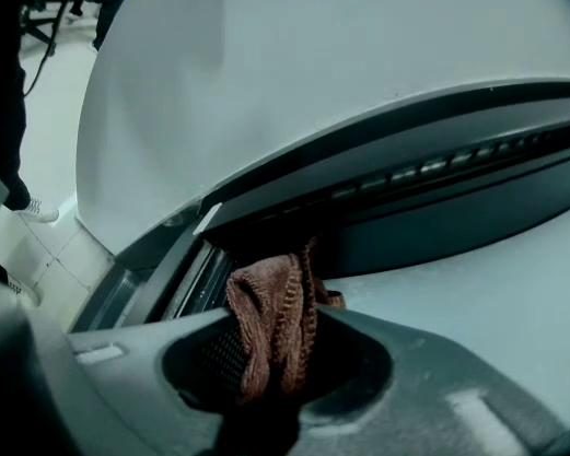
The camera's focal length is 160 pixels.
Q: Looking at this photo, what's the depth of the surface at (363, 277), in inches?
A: 4.8 in
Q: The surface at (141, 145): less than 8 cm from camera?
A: no
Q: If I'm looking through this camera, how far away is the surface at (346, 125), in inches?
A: 4.1 in
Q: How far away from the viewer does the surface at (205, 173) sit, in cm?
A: 19.4 cm
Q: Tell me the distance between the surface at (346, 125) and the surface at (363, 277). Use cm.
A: 11.5 cm
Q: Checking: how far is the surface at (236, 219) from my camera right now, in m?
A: 0.093 m
